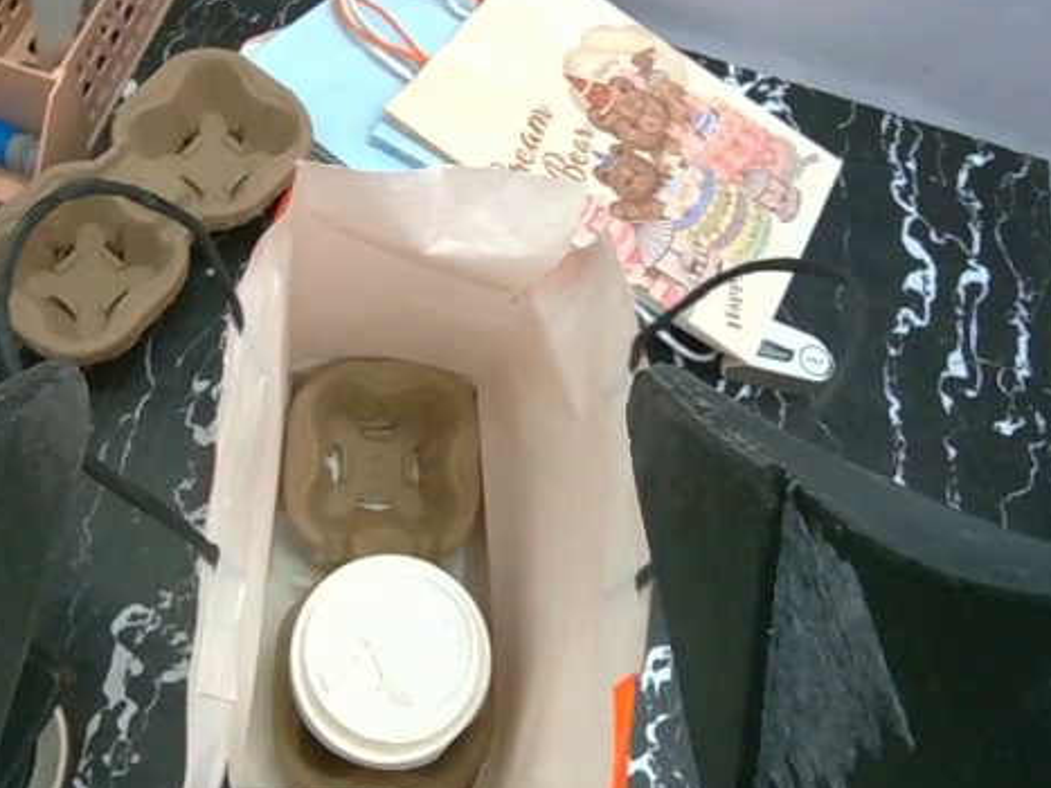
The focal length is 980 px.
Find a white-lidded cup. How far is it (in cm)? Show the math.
Position in the image: (390, 651)
Edges: (314, 735), (462, 587)
Span in pixels = √((462 - 314)² + (735 - 587)²) = 209 px
Actual span ≈ 8.9 cm
Depth = focal length × actual span / span in pixels = 980 × 8.9 / 209 = 41.7 cm
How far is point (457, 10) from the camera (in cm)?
68.7
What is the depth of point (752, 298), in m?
0.609
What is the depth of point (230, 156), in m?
0.625
